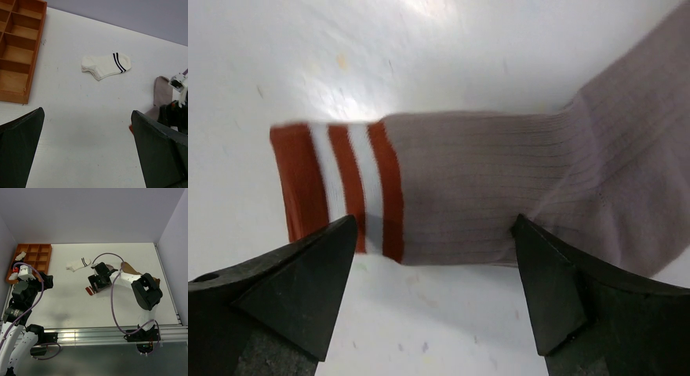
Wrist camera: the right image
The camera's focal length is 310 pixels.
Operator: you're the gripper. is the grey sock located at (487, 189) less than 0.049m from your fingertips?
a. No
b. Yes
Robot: b. Yes
